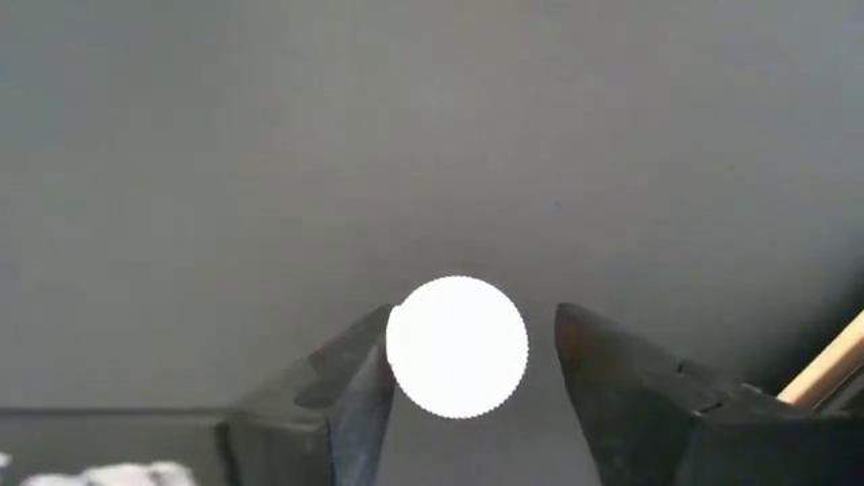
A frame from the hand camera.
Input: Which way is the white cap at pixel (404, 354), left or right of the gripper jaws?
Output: I'd say left.
